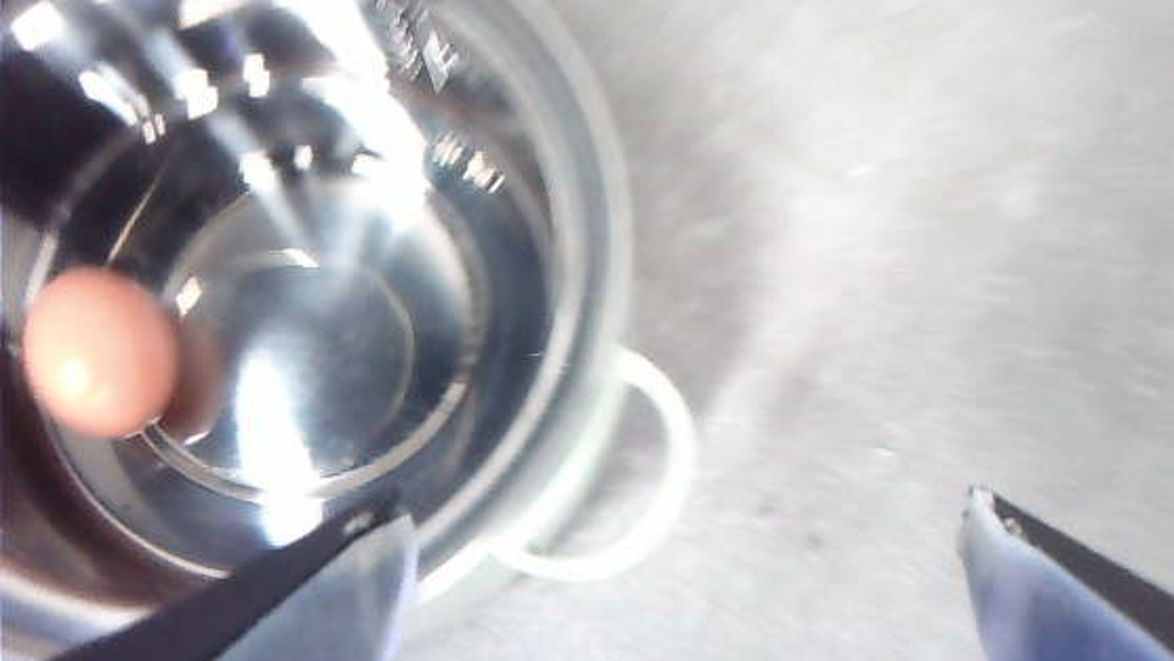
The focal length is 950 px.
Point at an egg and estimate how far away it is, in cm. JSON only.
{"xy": [99, 339], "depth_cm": 31.7}
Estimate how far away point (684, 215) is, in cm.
42.7
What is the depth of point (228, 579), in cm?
8.3
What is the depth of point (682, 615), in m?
0.389
